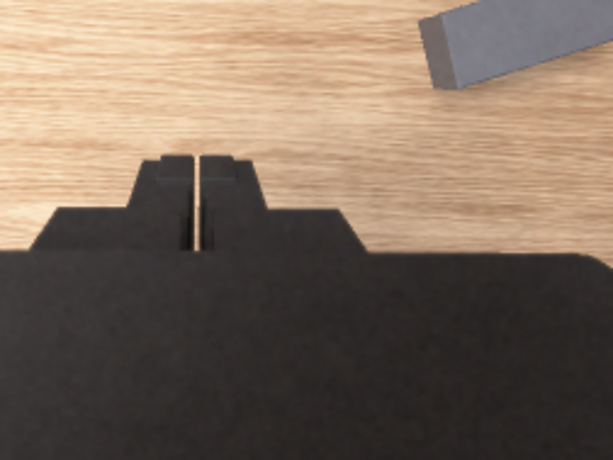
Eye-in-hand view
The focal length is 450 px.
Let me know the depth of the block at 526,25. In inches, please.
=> Roughly 9.4 inches.
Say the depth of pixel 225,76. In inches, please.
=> It's about 9.4 inches away.
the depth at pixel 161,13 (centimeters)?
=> Roughly 22.1 centimeters.
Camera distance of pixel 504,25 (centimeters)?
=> I'd estimate 23.7 centimeters.
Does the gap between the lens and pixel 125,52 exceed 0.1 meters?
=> yes
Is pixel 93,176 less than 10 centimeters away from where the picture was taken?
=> no
